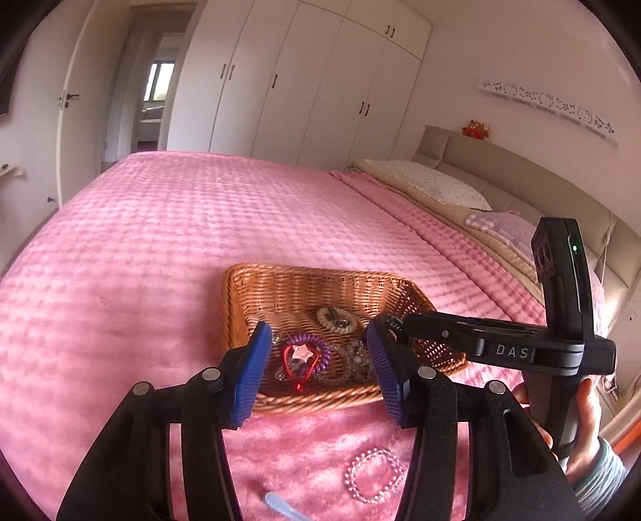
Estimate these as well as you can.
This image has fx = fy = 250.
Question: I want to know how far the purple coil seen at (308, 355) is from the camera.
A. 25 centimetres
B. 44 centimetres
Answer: A. 25 centimetres

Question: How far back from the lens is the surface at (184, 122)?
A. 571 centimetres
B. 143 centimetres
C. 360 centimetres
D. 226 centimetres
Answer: B. 143 centimetres

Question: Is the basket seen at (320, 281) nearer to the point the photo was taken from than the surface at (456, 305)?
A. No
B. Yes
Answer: B. Yes

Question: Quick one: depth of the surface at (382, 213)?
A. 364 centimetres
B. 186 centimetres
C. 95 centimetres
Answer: C. 95 centimetres

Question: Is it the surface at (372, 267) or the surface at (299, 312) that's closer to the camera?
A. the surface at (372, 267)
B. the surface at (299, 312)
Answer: B. the surface at (299, 312)

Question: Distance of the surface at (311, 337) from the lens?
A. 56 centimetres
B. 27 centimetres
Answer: B. 27 centimetres

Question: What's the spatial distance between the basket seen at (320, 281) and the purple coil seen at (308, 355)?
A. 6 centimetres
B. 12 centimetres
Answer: B. 12 centimetres

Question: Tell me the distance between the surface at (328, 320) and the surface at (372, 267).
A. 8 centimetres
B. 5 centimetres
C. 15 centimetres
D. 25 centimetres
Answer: D. 25 centimetres

